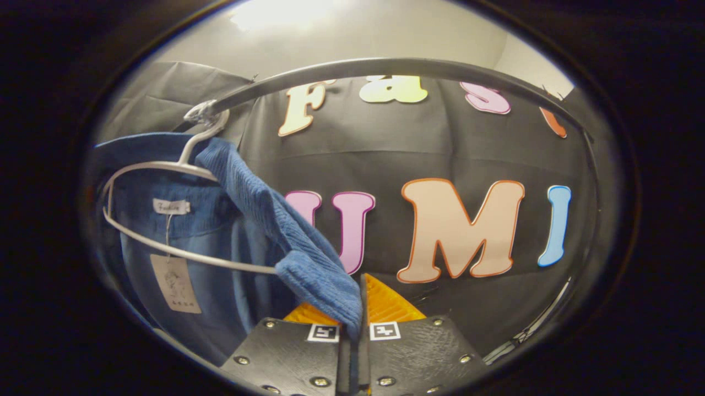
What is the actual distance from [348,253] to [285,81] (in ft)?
1.516

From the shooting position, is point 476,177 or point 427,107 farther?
point 427,107

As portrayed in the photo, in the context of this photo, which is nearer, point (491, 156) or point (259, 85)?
point (259, 85)

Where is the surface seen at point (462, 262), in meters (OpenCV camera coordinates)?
(0.270, 0.170, 0.354)

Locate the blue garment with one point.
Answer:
[264, 220]

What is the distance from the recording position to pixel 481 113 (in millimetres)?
409

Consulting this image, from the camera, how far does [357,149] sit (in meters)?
0.499

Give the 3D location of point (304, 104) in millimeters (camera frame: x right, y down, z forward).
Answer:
(-209, -477, 619)

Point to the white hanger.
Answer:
(197, 255)

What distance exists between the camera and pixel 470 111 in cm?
42.2

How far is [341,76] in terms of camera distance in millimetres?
99

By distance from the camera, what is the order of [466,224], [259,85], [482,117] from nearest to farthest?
[259,85] → [466,224] → [482,117]

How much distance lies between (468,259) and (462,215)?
0.129 m

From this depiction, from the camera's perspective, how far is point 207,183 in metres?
0.125

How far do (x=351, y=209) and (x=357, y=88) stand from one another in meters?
0.551

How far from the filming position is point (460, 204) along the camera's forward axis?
0.362 m

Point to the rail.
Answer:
(385, 67)

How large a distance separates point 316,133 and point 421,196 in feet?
1.404

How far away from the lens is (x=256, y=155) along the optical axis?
2.126 ft

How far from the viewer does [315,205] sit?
52.8 cm
